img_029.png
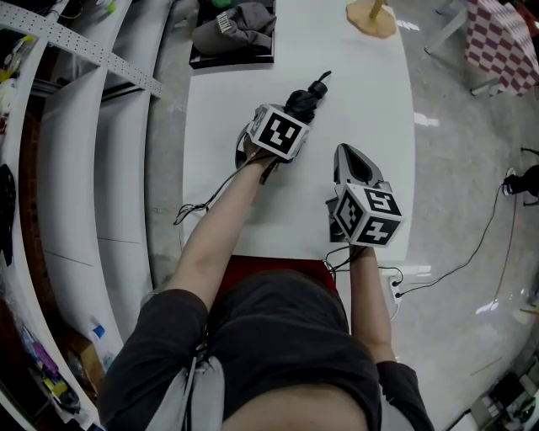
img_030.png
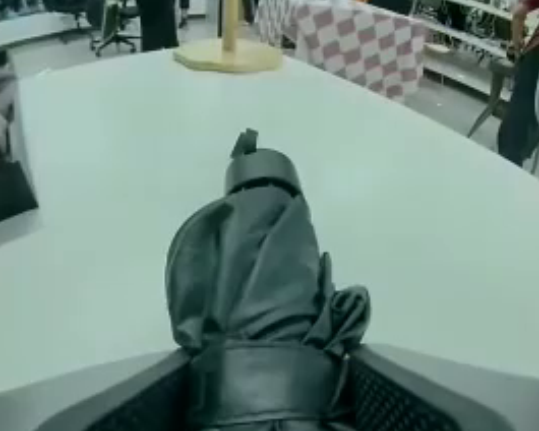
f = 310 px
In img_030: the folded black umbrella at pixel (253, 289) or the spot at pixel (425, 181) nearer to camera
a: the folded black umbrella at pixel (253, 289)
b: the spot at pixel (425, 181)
a
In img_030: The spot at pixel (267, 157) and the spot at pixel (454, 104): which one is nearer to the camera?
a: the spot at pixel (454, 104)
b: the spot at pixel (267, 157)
b
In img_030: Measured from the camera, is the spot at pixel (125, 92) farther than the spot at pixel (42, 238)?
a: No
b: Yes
b
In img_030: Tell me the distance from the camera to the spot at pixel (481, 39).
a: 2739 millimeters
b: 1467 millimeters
a
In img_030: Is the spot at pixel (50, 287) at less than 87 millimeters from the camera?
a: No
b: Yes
a
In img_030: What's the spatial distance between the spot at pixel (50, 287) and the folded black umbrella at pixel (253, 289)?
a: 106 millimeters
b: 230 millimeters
a
